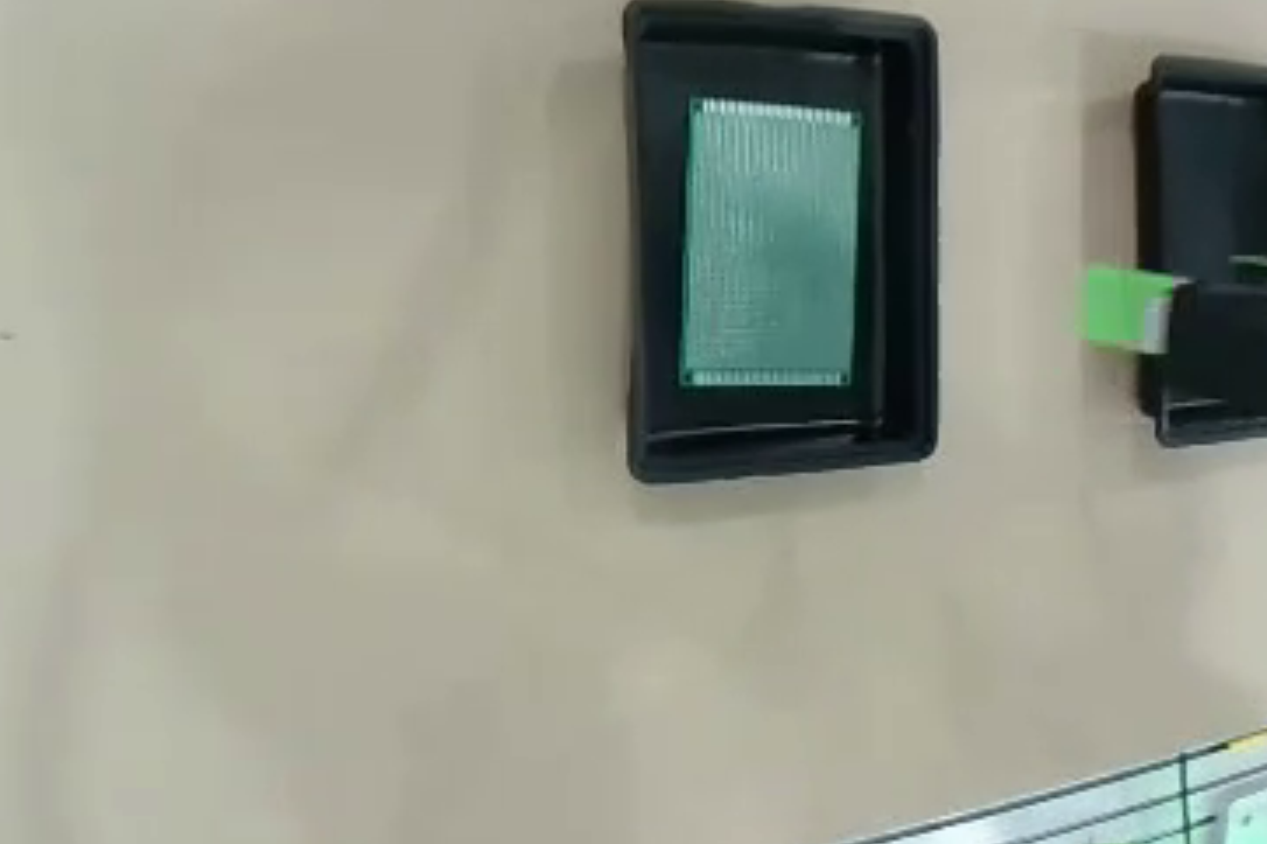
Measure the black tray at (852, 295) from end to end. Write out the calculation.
Actual size ≈ 18.8 cm
Endpoints: (780, 8), (780, 471)
Size in the image = 471 − 8 = 463 px
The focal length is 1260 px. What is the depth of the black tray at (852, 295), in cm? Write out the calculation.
Distance from the camera = focal length × actual size ÷ size in the image = 1260 × 18.8 ÷ 463 = 51.2 cm
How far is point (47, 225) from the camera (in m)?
0.418
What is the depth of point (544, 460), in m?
0.508
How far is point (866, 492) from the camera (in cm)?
56.6
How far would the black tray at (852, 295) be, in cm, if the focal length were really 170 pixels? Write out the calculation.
Distance from the camera = focal length × actual size ÷ size in the image = 170 × 18.8 ÷ 463 = 6.9 cm
